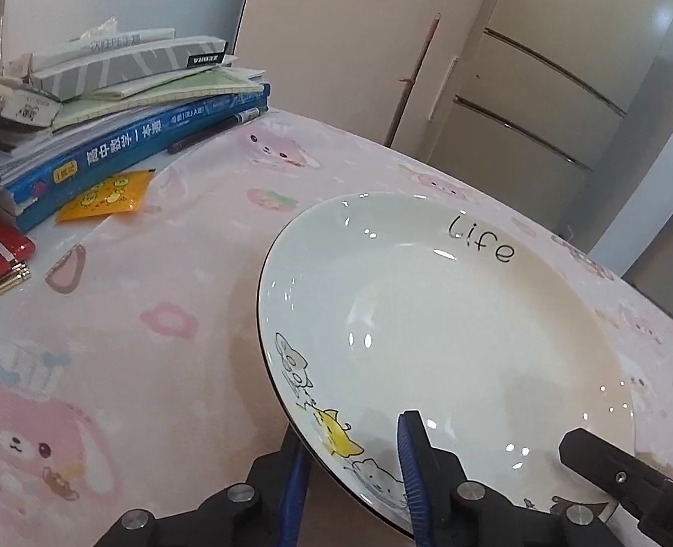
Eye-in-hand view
What's the spatial distance between the deep white ceramic plate @ (451, 338) and the point at (377, 205)? -> About 3in
How far does the deep white ceramic plate @ (451, 338) lie from the point of view of this shot? -> About 7in
ok so the pink tablecloth @ (132, 309) and the orange sachet @ (105, 197), which one is further away from the camera in this shot -> The orange sachet
Where along the depth axis is the point at (71, 479), counting from the camera? -> About 3in
